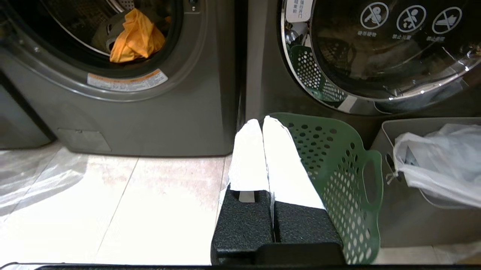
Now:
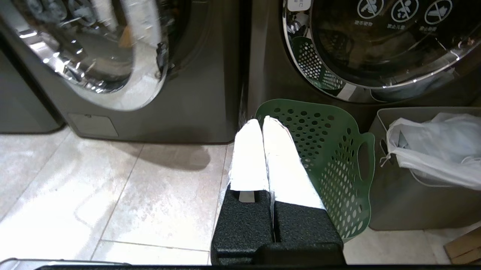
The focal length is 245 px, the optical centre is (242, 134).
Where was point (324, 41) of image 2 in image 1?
[323, 50]
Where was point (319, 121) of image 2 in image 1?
[320, 134]
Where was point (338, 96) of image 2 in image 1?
[339, 108]
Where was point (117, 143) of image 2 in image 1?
[110, 158]
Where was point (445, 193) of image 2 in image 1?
[457, 211]
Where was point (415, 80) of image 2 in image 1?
[422, 91]
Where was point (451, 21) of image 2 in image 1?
[460, 30]
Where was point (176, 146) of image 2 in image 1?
[172, 159]
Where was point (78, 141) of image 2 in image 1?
[70, 156]
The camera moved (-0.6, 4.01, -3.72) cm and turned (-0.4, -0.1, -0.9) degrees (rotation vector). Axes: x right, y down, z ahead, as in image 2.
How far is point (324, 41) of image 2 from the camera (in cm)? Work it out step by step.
Same point in image 1: (323, 50)
Lens distortion: small
Without the rotation = (323, 50) rotated by (0.4, 0.1, 0.9) degrees = (325, 49)
Disparity in y = 49 - 41 = 8 px, too small to triangulate
Estimated depth ≈ 61.1 cm
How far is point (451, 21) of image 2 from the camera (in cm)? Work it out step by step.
Same point in image 1: (460, 30)
Lens distortion: small
Without the rotation = (460, 30) rotated by (0.4, 0.1, 0.9) degrees = (463, 31)
Disparity in x = 463 - 451 = 12 px
Pixels from centre = 463 - 242 = 221 px
Depth = (focal length × move right - pixels from centre × move ahead) / disparity = (245 × (-0.6) - 221 × (-3.72)) / 12 = (-147 - (-822.12)) / 12 = 675.12 / 12 = 56.3 cm
